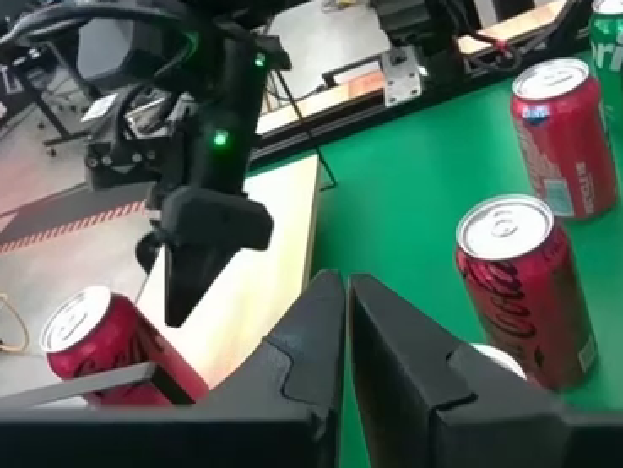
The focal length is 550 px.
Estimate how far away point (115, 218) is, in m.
3.04
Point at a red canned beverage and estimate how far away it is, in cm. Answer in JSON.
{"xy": [557, 120], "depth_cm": 39.9}
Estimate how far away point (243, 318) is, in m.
0.48
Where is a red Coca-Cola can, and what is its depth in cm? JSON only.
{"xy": [97, 338], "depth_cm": 28.1}
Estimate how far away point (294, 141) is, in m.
0.79
